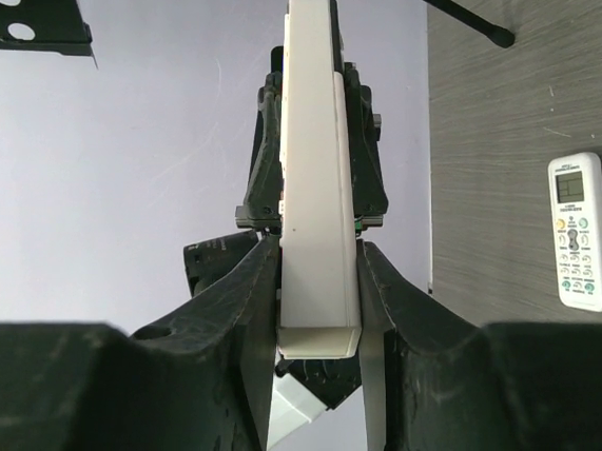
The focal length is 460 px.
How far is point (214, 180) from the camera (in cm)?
67.4
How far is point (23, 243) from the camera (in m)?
0.612
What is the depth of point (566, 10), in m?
0.412
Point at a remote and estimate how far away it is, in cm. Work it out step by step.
Pixel: (576, 171)
Opposite edges: (573, 154), (587, 310)
Apparent size = √((587 - 573)² + (310 - 154)²) = 157 px
True size ≈ 13.1 cm
Distance = focal length · true size / apparent size = 460 · 13.1 / 157 = 38.4 cm
